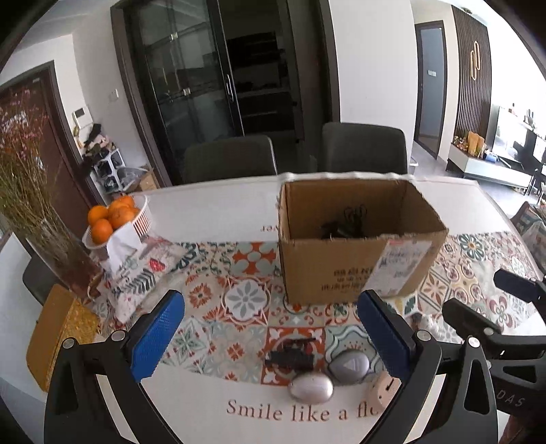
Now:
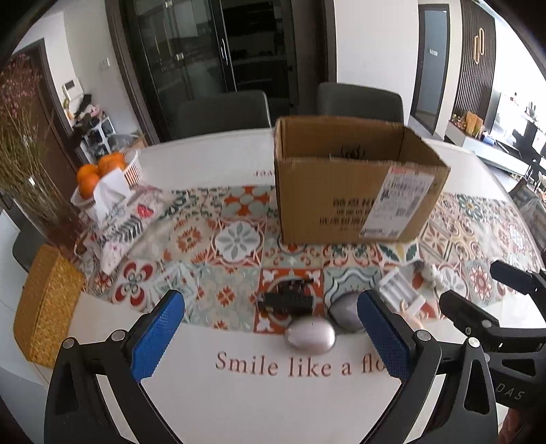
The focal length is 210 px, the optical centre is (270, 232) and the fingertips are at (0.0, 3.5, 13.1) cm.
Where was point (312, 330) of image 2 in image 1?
[313, 382]
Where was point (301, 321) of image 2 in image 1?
[303, 376]
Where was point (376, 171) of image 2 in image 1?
[374, 246]
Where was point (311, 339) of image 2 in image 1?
[312, 390]
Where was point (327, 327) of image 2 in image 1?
[326, 380]
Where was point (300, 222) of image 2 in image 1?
[303, 288]
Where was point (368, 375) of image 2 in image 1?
[363, 419]
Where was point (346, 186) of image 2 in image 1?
[346, 260]
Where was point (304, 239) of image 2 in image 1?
[308, 300]
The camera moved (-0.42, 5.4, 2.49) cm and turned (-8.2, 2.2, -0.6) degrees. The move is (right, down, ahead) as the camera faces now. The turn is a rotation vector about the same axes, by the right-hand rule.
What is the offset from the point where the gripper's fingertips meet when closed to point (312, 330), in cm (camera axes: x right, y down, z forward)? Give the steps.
Same point in image 1: (313, 382)
Lens distortion: too large to triangulate
Depth: about 22.4 cm
Right of the camera: about 4.9 cm
Down from the camera: about 11.5 cm
Offset = (right, down, depth) - fingertips = (4.9, 11.5, 22.4) - (0.0, 3.5, 13.1) = (4.9, 8.0, 9.3) cm
Would closing now pinch that exact spot? no
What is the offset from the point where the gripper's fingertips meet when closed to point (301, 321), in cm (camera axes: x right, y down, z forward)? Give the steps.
Same point in image 1: (303, 376)
Lens distortion: too large to triangulate
Depth: about 23.6 cm
Right of the camera: about 3.7 cm
Down from the camera: about 10.7 cm
Offset = (right, down, depth) - fingertips = (3.7, 10.7, 23.6) - (0.0, 3.5, 13.1) = (3.7, 7.2, 10.5) cm
Would closing now pinch that exact spot? no
